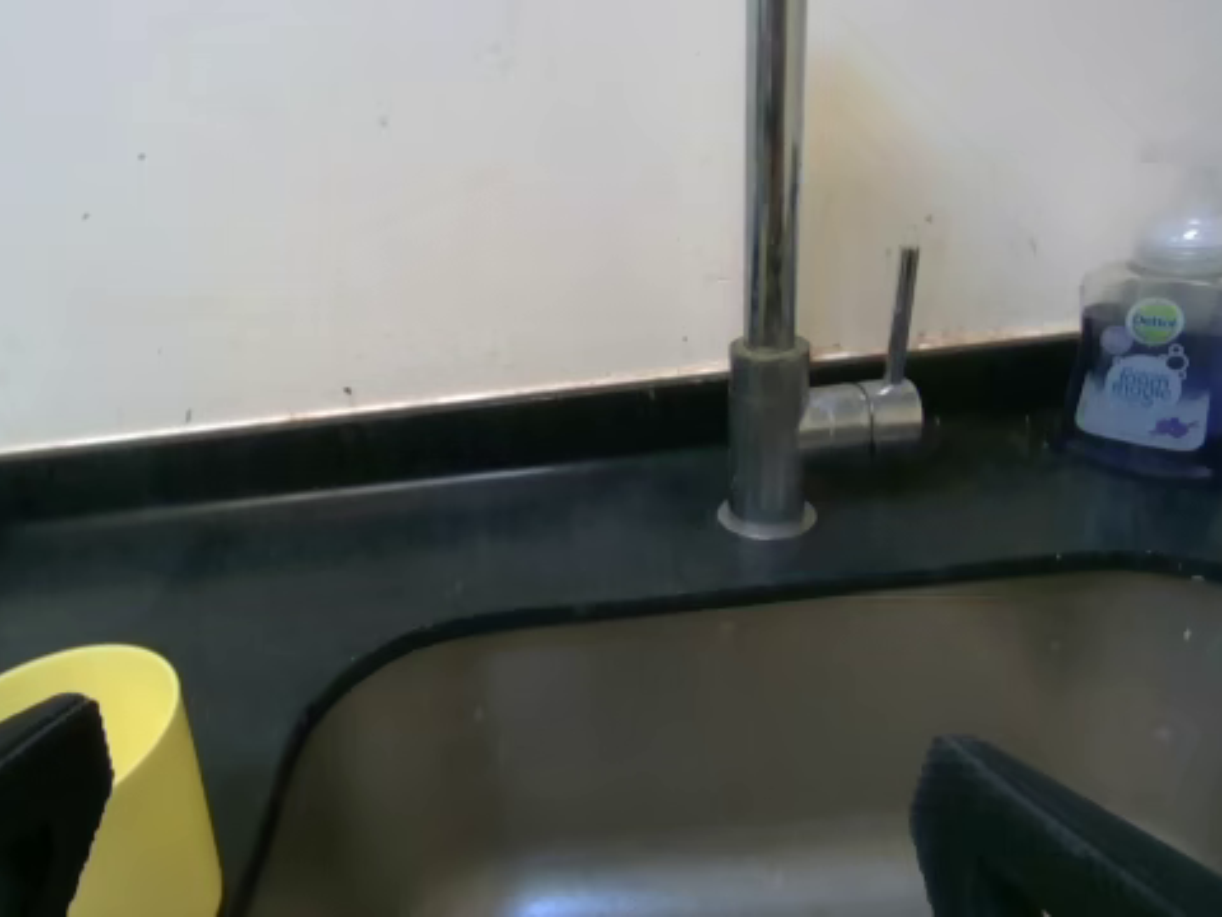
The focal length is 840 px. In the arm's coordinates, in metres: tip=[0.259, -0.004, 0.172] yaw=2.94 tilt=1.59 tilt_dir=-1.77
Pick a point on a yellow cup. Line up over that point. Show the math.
Yellow cup: at (154, 862)
Spot straight below the gripper: below the picture
Error right in the picture ≈ -0.116 m
Error up in the picture ≈ 0.076 m
Picture right, in the arm's axes = (cos(yaw), sin(yaw)) = (cos(2.94), sin(2.94)) = (-0.980, 0.200)
Picture up, in the arm's axes = (-sin(yaw), cos(yaw)) = (-0.200, -0.980)
Move = error right × picture right + error up × picture up = -0.116 × (-0.980, 0.200) + 0.076 × (-0.200, -0.980) = (0.098, -0.098) m
New position = tip + move = (0.259, -0.004) + (0.098, -0.098) = (0.357, -0.102) m
Distance to move = √(0.098² + (-0.098)²) = 0.139 m
Lined up already (within 0.02 m)? 0.139 ≥ 0.02, so no
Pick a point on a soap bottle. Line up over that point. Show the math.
Soap bottle: at (1179, 309)
Spot straight below the gripper: below the picture
Error right in the picture ≈ 0.295 m
Error up in the picture ≈ 0.310 m
Picture right, in the arm's axes = (cos(yaw), sin(yaw)) = (cos(2.94), sin(2.94)) = (-0.980, 0.200)
Picture up, in the arm's axes = (-sin(yaw), cos(yaw)) = (-0.200, -0.980)
Move = error right × picture right + error up × picture up = 0.295 × (-0.980, 0.200) + 0.310 × (-0.200, -0.980) = (-0.351, -0.245) m
New position = tip + move = (0.259, -0.004) + (-0.351, -0.245) = (-0.092, -0.249) m
Distance to move = √((-0.351)² + (-0.245)²) = 0.428 m
Lined up already (within 0.02 m)? 0.428 ≥ 0.02, so no
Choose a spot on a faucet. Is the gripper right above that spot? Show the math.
Faucet: at (795, 419)
Spot straight below the gripper: below the picture
Error right in the picture ≈ 0.108 m
Error up in the picture ≈ 0.273 m
Picture right, in the arm's axes = (cos(yaw), sin(yaw)) = (cos(2.94), sin(2.94)) = (-0.980, 0.200)
Picture up, in the arm's axes = (-sin(yaw), cos(yaw)) = (-0.200, -0.980)
Move = error right × picture right + error up × picture up = 0.108 × (-0.980, 0.200) + 0.273 × (-0.200, -0.980) = (-0.160, -0.246) m
New position = tip + move = (0.259, -0.004) + (-0.160, -0.246) = (0.099, -0.250) m
Distance to move = √((-0.160)² + (-0.246)²) = 0.293 m
Lined up (within 0.02 m)? 0.293 ≥ 0.02, so no
